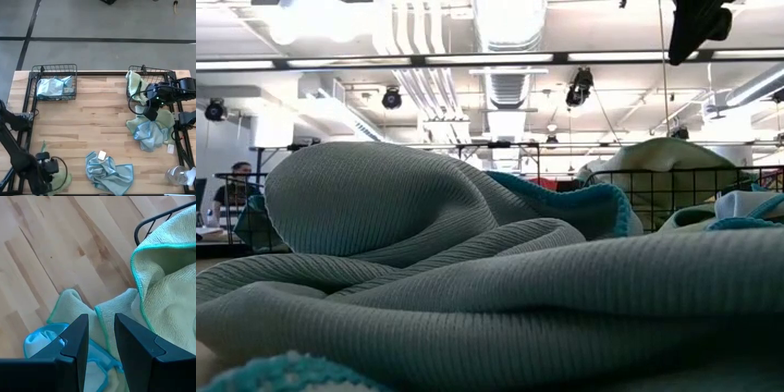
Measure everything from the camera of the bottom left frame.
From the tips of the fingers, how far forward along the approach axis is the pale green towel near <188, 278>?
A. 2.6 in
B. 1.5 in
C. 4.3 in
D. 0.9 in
C
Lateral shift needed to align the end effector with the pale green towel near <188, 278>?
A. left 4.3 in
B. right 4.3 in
B
